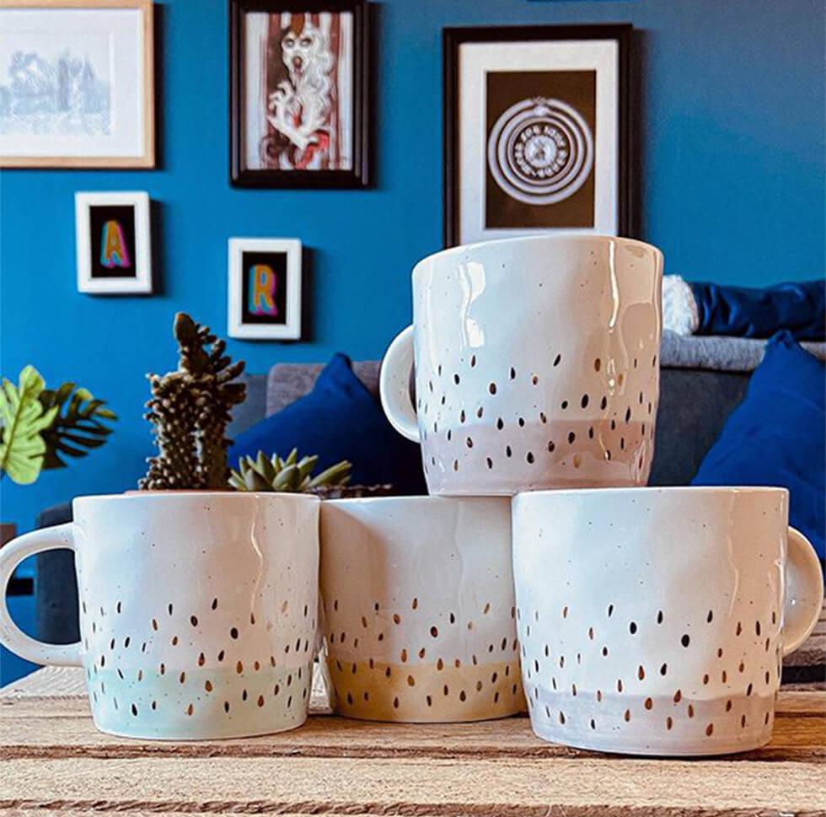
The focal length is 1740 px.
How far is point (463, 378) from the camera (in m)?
0.61
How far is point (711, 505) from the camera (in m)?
0.57
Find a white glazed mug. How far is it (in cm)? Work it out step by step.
Pixel: (531, 363)
Edge pixels: (404, 434), (660, 285)
Size in pixels = sqrt((660 - 404)^2 + (434 - 285)^2) = 296 px
True size ≈ 10.3 cm
Distance from the camera = focal length * true size / size in pixels = 1740 * 10.3 / 296 = 60.5 cm
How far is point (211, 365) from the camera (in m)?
0.81
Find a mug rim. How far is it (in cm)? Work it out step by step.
Pixel: (660, 490)
Edge pixels: (513, 495), (786, 490)
Size in pixels = sqrt((786 - 513)^2 + (495 - 490)^2) = 273 px
True size ≈ 9.0 cm
Distance from the camera = focal length * true size / size in pixels = 1740 * 9.0 / 273 = 57.4 cm
